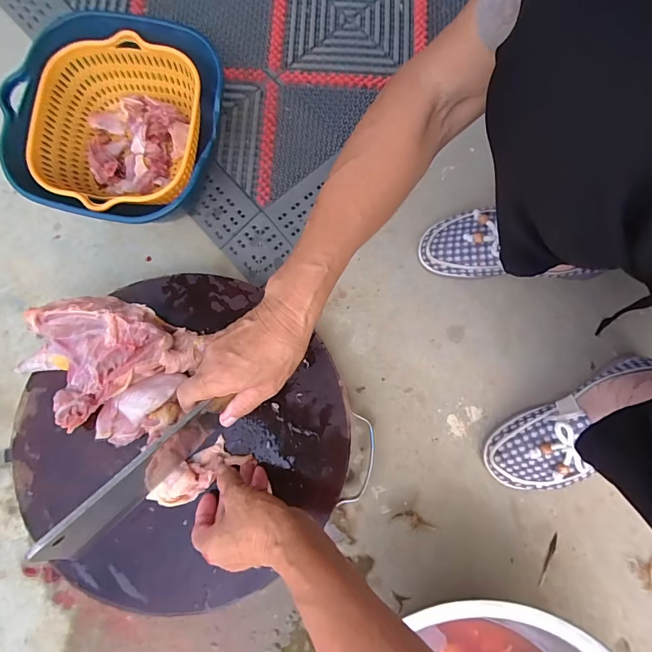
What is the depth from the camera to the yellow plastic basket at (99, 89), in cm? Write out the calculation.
Edges: (120, 30), (119, 205)
Actual span across the line of sight ≈ 22.1 cm
Apparent span = √((120 - 119)² + (205 - 30)²) = 175 px
Focal length ≈ 400 px
Distance = focal length × actual span / apparent span = 400 × 22.1 / 175 = 50.5 cm
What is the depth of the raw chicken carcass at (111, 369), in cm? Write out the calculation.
Edges: (21, 364), (199, 364)
Actual span across the line of sight ≈ 19.5 cm
Apparent span = 199 - 21 = 178 px
Distance = focal length × actual span / apparent span = 400 × 19.5 / 178 = 43.8 cm
